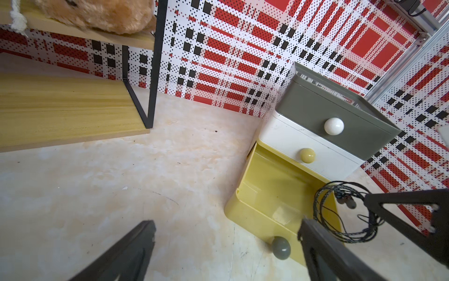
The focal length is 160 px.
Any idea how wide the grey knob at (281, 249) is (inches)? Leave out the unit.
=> 1.1
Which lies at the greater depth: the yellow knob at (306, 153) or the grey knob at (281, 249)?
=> yellow knob
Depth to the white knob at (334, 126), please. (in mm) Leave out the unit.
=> 267
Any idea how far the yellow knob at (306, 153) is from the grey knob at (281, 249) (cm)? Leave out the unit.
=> 16.5
